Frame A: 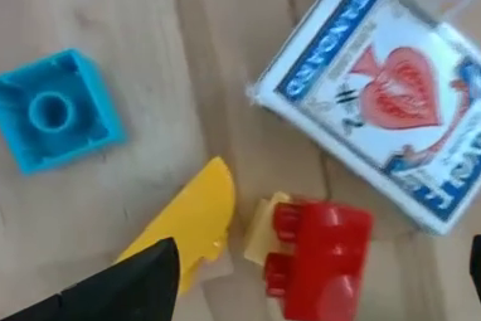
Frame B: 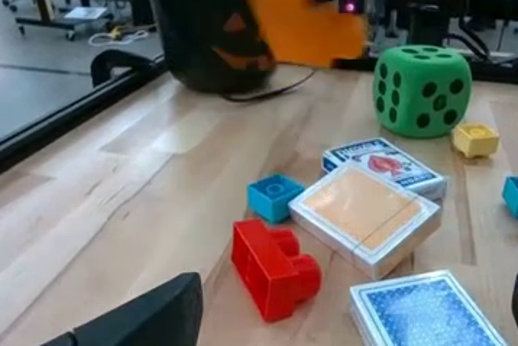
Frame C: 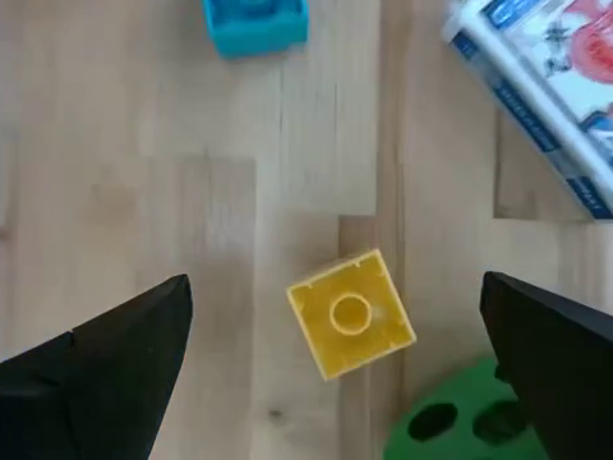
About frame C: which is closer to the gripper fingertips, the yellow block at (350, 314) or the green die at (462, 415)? the yellow block
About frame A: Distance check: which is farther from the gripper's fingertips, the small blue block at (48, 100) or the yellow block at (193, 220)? the small blue block
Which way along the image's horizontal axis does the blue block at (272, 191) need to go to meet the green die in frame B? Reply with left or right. right
